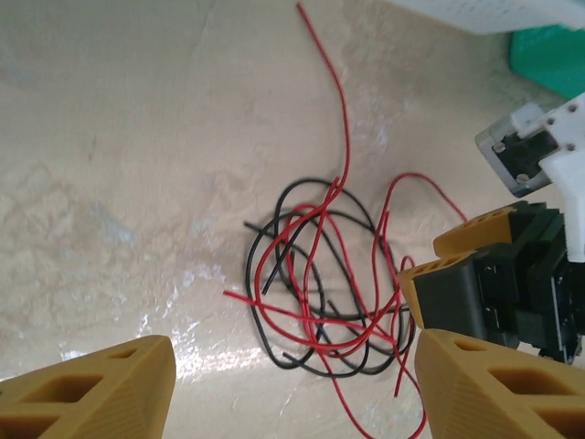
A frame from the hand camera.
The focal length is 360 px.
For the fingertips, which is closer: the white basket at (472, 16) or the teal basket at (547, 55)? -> white basket
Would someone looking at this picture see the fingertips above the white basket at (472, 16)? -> no
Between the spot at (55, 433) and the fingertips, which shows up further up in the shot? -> the fingertips
